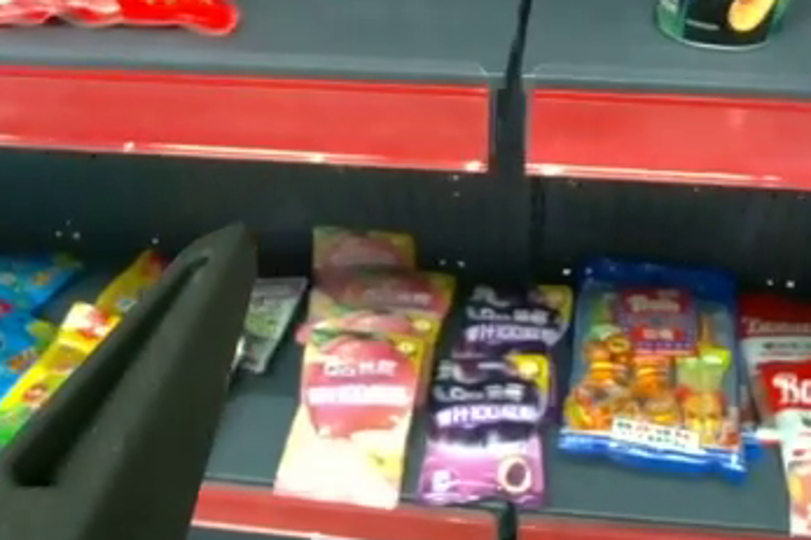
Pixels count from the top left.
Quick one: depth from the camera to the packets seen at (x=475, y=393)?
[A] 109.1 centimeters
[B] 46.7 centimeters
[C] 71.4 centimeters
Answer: C
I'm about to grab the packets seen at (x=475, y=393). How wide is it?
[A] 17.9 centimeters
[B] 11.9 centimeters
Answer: B
